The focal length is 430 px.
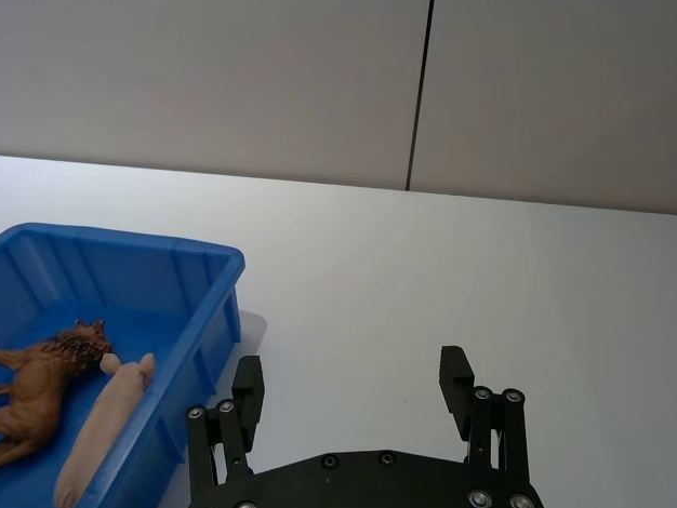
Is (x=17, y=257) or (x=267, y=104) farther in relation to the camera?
(x=267, y=104)

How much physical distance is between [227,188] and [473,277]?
0.291 metres

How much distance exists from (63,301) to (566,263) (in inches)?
17.72

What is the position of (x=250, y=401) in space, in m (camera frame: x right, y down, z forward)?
(-0.032, 0.053, 0.153)

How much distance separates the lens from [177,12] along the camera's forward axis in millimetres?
436

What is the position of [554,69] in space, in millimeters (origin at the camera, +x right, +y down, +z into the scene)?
(211, -181, 414)

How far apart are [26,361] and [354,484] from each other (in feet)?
0.850

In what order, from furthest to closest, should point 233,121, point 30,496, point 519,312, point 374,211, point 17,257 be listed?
point 233,121 → point 374,211 → point 519,312 → point 17,257 → point 30,496

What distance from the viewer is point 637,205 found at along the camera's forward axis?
0.484 meters

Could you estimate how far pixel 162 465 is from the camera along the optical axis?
228mm

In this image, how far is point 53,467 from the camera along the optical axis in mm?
247

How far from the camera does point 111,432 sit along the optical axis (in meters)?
0.214

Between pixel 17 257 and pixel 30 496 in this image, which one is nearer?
pixel 30 496

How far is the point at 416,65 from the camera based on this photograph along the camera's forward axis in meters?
0.435

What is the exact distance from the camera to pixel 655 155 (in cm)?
44.6

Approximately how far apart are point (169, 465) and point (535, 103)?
1.481 ft

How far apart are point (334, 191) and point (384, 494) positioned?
0.414 meters

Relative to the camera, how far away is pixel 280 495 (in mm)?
102

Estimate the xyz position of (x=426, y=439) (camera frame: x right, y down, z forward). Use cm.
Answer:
(5.7, 11.9, 27.1)

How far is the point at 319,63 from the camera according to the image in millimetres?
447

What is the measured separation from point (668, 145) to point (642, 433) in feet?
1.032

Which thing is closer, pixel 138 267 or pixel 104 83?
pixel 138 267

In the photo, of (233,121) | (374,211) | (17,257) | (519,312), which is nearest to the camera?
(17,257)
